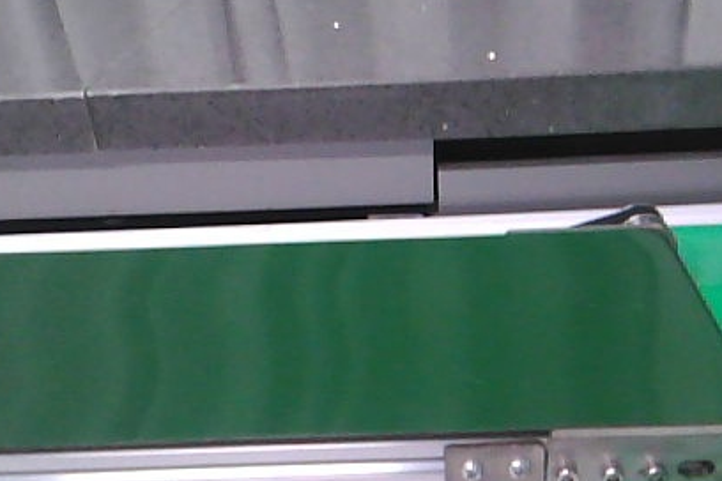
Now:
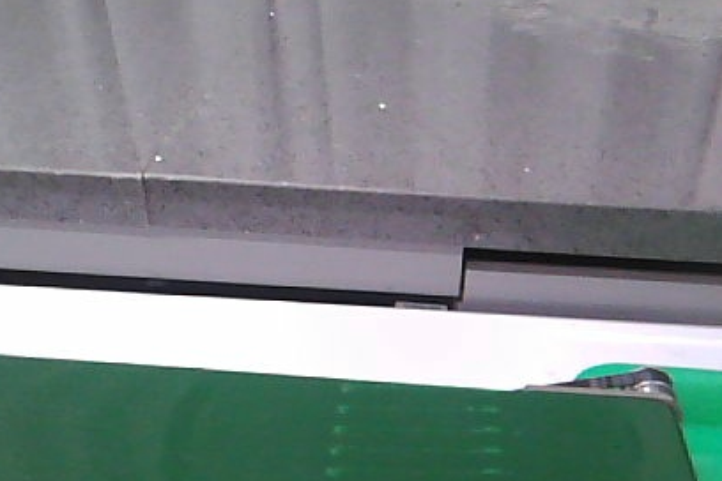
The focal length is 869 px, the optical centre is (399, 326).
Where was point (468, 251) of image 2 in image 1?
[438, 147]
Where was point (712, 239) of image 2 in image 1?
[693, 101]
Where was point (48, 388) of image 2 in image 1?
out of view
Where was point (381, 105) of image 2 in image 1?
[336, 24]
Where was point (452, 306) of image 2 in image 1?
[427, 213]
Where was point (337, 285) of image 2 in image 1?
[305, 203]
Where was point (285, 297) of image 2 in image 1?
[253, 223]
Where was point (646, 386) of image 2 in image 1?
[636, 219]
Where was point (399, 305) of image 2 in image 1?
[371, 217]
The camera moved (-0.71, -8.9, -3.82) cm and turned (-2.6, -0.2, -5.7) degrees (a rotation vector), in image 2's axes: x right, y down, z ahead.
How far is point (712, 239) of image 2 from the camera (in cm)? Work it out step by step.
Same point in image 1: (693, 101)
Lens distortion: small
With the camera's turn undone = (693, 101) rotated by (2.6, 0.2, 5.7) degrees = (723, 89)
Parallax in y = 89 - 239 = -150 px
Pixels from centre = 89 - 326 = -237 px
Depth = (focal length * move down - pixels from centre * move ahead) / parallax = (869 * (-8.9) - (-237) * (-3.82)) / (-150) = (-7734.1 - 905.34) / (-150) = -8639.44 / (-150) = 57.6 cm
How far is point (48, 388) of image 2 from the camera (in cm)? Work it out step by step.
Same point in image 1: out of view, so can't triangulate
Depth: about 43.6 cm
